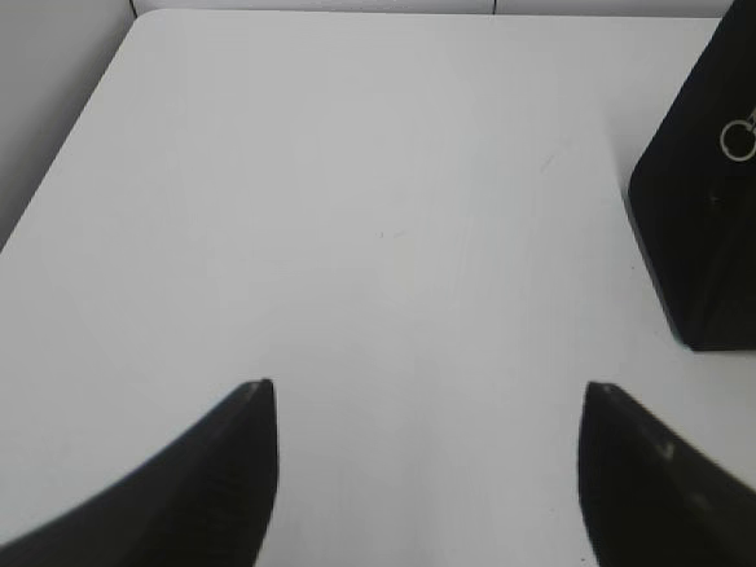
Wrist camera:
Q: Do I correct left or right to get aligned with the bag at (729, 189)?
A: right
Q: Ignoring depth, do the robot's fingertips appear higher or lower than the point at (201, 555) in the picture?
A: Higher
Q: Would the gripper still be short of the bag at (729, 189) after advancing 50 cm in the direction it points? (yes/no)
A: No
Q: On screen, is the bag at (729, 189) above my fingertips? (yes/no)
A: Yes
